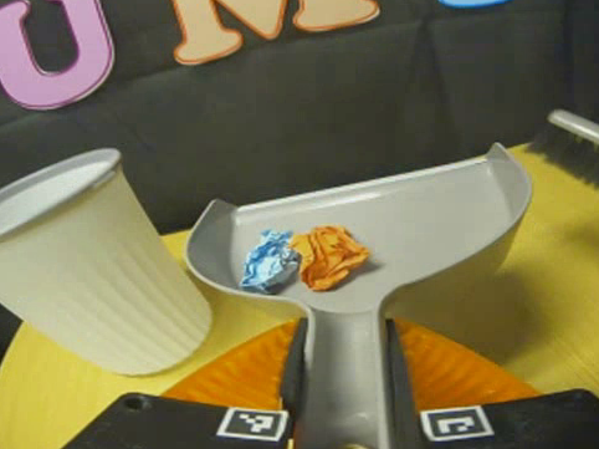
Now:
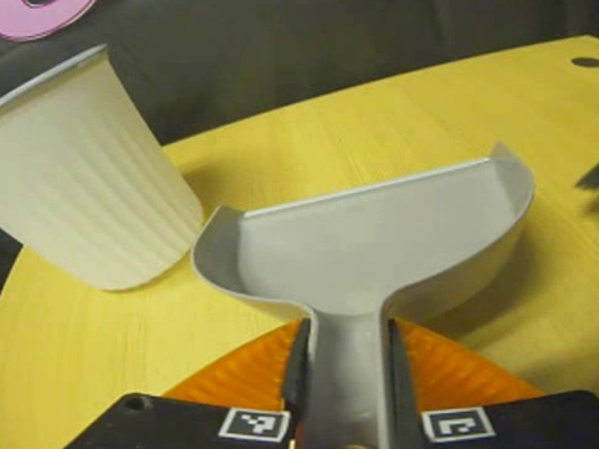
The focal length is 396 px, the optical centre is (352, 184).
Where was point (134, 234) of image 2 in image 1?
[146, 334]
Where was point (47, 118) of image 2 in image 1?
[64, 235]
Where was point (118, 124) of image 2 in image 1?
[131, 239]
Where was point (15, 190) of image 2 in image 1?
[32, 294]
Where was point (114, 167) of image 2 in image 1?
[129, 279]
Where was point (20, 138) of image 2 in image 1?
[38, 251]
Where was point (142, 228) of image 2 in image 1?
[153, 331]
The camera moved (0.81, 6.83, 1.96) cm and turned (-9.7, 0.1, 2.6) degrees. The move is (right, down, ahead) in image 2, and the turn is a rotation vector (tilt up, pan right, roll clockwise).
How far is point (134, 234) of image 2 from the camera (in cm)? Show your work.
In image 1: (146, 334)
Lens distortion: too large to triangulate
Depth by eye ≈ 32.8 cm
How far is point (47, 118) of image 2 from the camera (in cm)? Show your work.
In image 1: (64, 235)
Lens distortion: too large to triangulate
Depth by eye ≈ 22.9 cm
